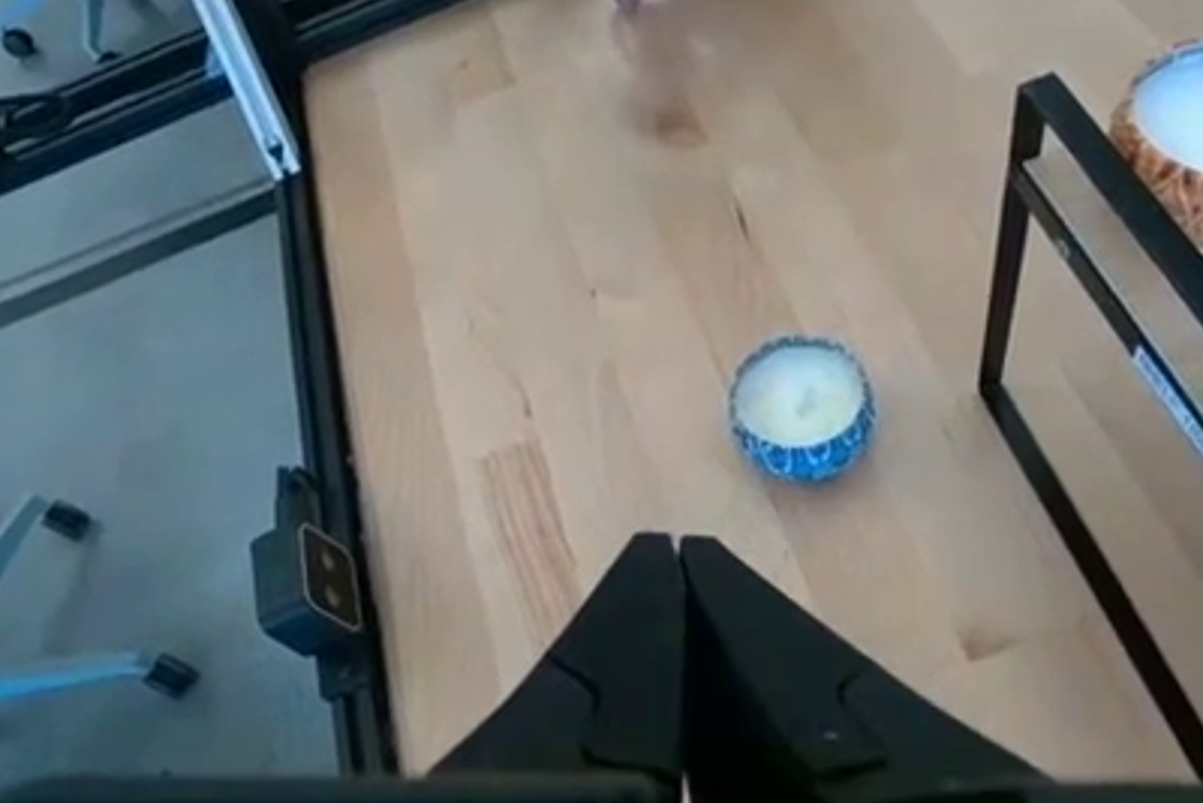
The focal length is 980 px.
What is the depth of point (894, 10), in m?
0.572
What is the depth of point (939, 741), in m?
0.063
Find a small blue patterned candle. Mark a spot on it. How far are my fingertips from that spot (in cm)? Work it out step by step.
Where the fingertips would meet: pixel (686, 580), depth: about 10.9 cm
Small blue patterned candle: pixel (798, 389), depth: about 43.1 cm
Forward = object depth - fingertip depth = 43.1 - 10.9 = 32.2 cm
Right of the fingertips: about 8.1 cm
Down from the fingertips: about -2.9 cm
Total distance = sqrt(forward^2 + right^2 + down^2) = sqrt(32.2^2 + 8.1^2 + (-2.9)^2) = 33.3 cm
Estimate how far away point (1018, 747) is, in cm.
36.4
